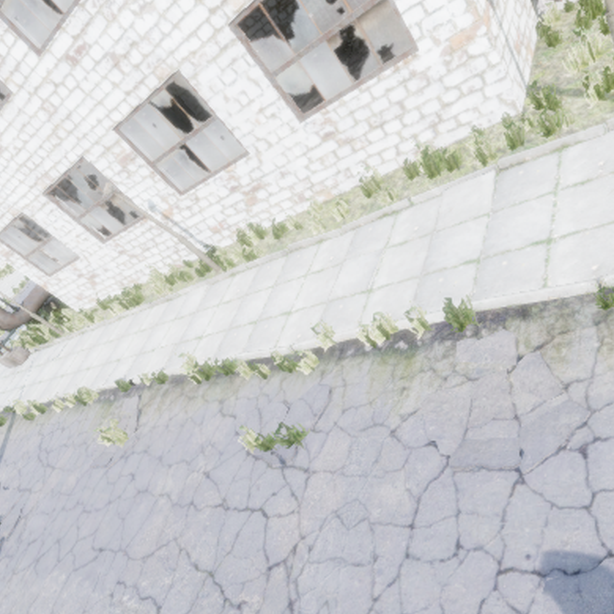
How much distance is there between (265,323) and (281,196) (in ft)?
12.7

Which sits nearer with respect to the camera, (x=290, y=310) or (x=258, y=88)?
(x=290, y=310)

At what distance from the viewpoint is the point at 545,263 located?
21.2 ft

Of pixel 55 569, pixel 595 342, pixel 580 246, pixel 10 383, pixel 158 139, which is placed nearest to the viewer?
pixel 595 342

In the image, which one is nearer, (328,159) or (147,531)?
(147,531)

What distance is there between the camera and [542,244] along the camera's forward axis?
6743 millimetres

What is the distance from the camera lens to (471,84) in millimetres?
9298

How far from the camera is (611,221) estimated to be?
6225 millimetres

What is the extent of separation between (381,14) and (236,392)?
1477 cm

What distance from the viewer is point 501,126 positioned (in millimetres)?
9446

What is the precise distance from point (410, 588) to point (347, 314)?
484 cm

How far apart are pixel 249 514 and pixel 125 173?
10410 mm

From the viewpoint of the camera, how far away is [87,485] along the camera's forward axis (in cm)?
1092

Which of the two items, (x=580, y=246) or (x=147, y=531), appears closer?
(x=580, y=246)

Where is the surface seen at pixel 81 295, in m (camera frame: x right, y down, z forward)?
(-8.67, -0.28, 20.47)

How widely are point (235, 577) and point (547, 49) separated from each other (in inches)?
429

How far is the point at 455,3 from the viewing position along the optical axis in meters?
8.51

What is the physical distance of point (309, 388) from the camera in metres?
8.02

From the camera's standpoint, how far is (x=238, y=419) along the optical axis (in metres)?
8.63

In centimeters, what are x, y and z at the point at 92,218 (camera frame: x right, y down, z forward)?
(-905, -357, 2293)

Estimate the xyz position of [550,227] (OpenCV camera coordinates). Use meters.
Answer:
(3.34, -1.04, 6.87)

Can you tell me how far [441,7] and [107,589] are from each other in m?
10.8

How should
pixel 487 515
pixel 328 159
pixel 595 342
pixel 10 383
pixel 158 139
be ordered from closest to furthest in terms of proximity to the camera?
pixel 487 515 → pixel 595 342 → pixel 328 159 → pixel 10 383 → pixel 158 139
